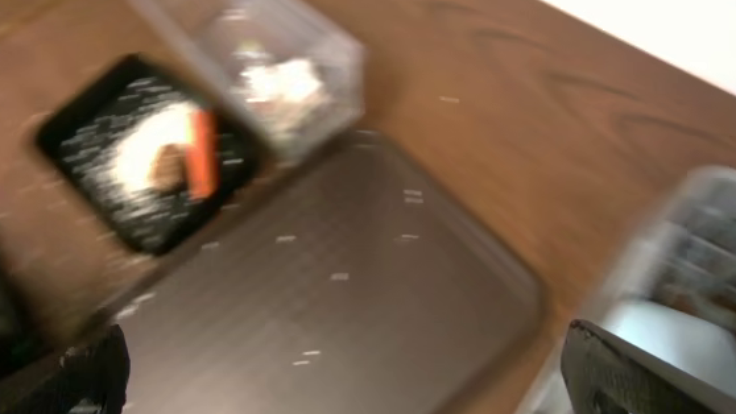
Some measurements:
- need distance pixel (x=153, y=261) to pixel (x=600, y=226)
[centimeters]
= 47.3
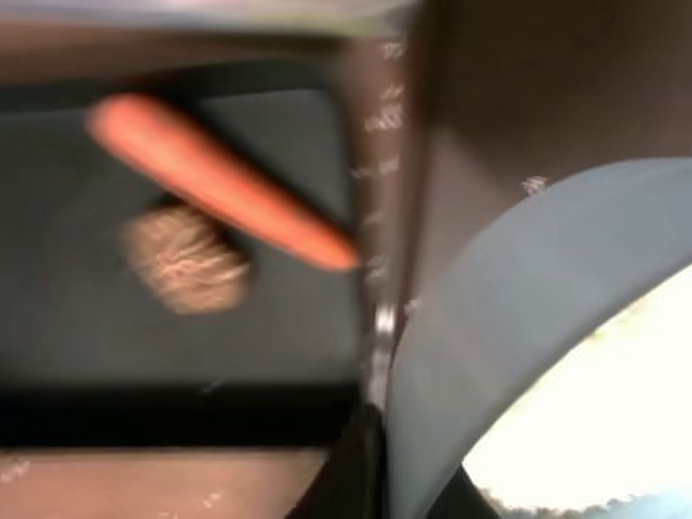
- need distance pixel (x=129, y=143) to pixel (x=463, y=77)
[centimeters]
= 15.8
